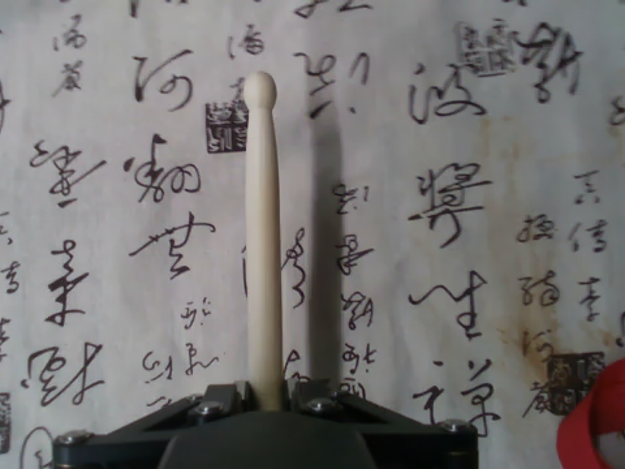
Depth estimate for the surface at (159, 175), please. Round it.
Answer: Along the camera's viewing axis, the surface at (159, 175) is 30 centimeters out.
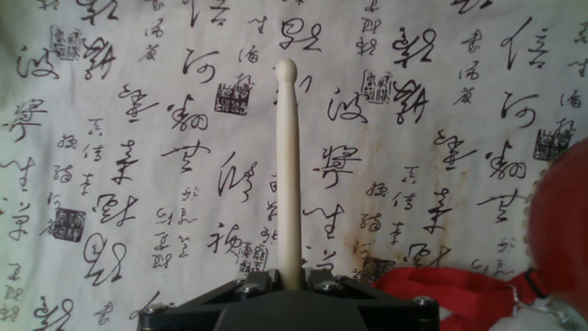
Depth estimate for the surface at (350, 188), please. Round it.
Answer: Along the camera's viewing axis, the surface at (350, 188) is 39 centimeters out.
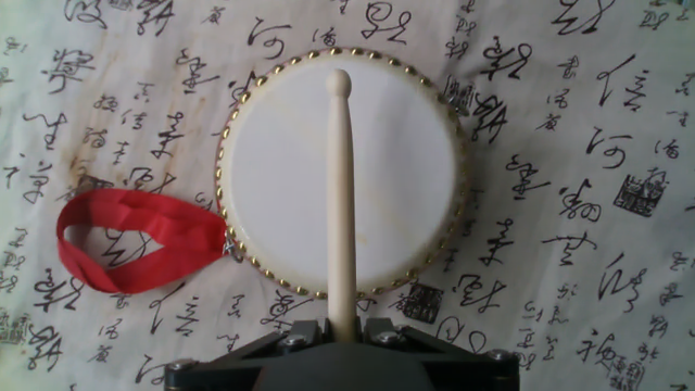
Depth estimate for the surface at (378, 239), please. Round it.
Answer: Along the camera's viewing axis, the surface at (378, 239) is 31 centimeters out.
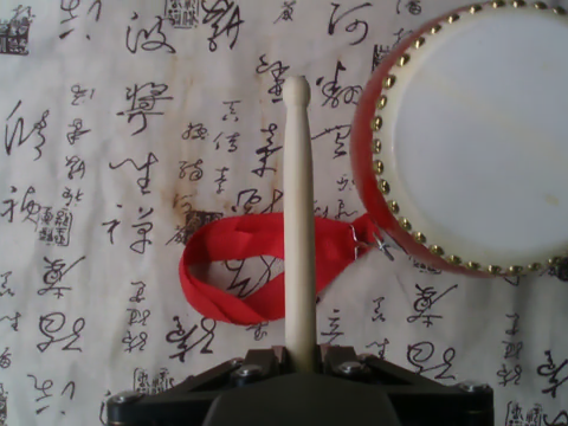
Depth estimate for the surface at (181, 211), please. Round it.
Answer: Along the camera's viewing axis, the surface at (181, 211) is 44 centimeters out.
